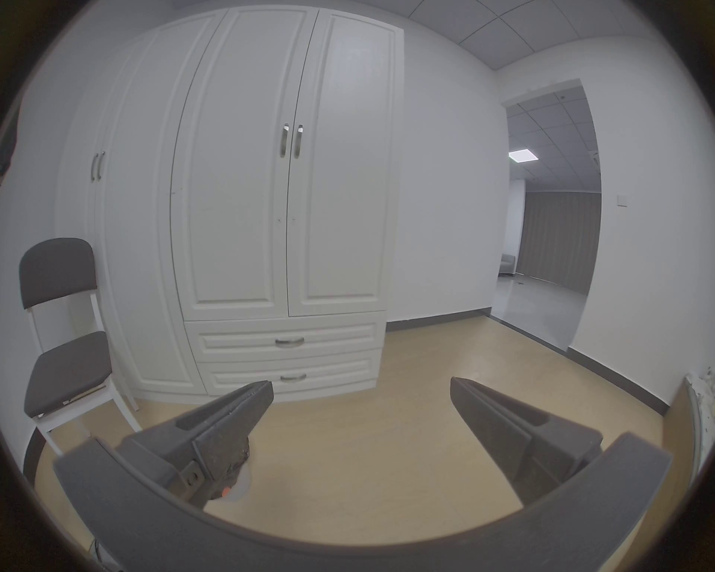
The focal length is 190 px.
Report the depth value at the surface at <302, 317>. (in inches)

It's about 27.2 in away.

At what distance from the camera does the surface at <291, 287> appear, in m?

0.651 m from the camera.

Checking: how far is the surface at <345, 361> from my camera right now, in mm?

It's about 810 mm away.

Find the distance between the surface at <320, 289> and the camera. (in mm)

The surface at <320, 289> sits about 686 mm away.

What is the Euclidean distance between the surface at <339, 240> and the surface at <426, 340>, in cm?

The distance is about 113.2 cm.

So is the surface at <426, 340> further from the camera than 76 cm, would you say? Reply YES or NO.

YES

